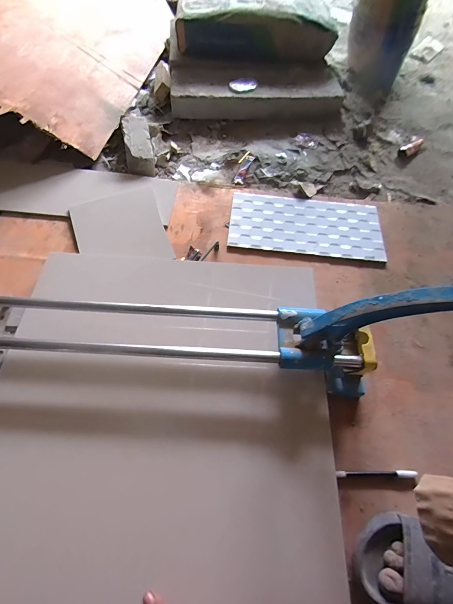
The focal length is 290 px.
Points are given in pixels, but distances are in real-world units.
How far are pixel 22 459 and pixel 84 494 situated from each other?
0.114 meters

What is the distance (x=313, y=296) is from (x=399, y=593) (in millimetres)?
487

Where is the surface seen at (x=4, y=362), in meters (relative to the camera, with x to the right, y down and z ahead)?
(-0.396, 0.108, 0.516)

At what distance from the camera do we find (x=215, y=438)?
504mm

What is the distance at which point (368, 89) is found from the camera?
1103mm

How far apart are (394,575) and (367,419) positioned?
21.3 cm

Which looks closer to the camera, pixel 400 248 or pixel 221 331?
pixel 221 331

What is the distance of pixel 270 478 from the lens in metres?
0.478

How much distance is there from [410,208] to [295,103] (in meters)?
0.513

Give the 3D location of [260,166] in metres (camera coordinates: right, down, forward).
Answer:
(0.104, -0.412, 0.879)

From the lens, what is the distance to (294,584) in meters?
0.413

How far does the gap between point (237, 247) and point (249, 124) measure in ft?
1.803

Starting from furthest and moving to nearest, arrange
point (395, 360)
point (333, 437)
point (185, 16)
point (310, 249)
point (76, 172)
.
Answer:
point (185, 16), point (76, 172), point (310, 249), point (395, 360), point (333, 437)

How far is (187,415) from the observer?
51.4 cm

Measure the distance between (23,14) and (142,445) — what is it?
1.195 m

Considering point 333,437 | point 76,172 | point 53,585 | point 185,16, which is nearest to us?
point 53,585

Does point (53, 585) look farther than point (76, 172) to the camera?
No

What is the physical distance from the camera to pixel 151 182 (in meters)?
0.791

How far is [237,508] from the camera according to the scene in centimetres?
46.3

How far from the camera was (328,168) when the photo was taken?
2.932 ft

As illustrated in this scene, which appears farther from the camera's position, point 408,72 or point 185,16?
point 408,72

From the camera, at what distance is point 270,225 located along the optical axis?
74.9 centimetres

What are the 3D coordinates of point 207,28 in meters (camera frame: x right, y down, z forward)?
(-0.064, -0.909, 0.962)
